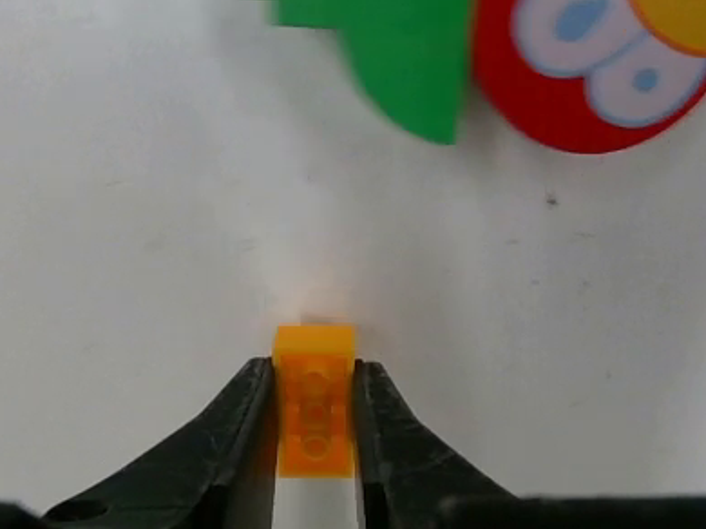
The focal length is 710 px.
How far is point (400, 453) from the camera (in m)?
0.093
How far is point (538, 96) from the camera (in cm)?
10.6
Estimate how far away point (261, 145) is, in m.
0.141
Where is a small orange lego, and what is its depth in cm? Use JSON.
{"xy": [314, 354], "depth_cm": 14.4}
